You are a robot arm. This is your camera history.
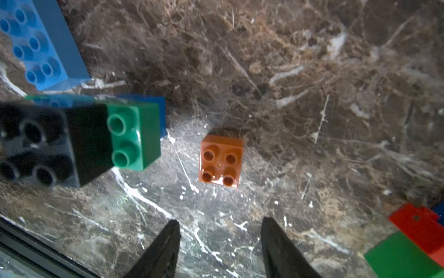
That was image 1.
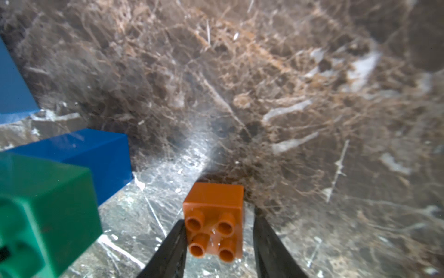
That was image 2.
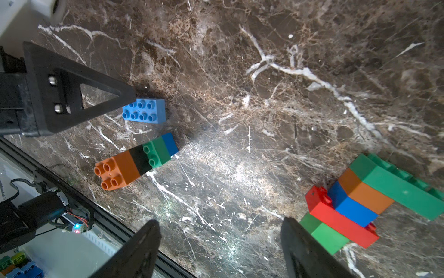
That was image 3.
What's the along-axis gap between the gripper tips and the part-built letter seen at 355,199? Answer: 5.2 centimeters
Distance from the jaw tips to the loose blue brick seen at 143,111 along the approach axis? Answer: 15.0 centimeters
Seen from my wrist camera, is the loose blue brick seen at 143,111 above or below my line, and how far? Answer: up: 2.1 centimeters
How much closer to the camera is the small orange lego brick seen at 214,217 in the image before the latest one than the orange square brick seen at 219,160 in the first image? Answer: 3.6 centimeters
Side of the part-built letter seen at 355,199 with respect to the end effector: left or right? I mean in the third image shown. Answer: right
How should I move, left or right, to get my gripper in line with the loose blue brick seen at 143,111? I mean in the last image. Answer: left
